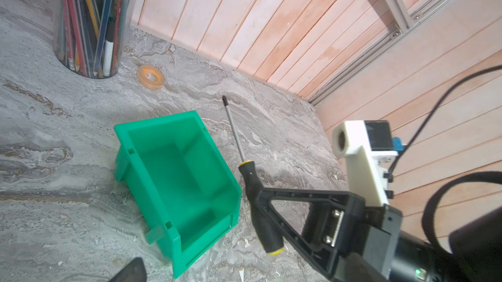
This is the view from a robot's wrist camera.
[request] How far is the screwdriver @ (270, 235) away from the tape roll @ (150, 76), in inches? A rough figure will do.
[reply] Around 14 inches.
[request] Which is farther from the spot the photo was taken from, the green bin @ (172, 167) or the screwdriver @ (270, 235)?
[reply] The green bin.
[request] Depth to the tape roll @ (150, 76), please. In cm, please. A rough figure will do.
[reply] Around 38 centimeters.
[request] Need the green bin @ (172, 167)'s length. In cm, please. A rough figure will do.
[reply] Around 18 centimeters.
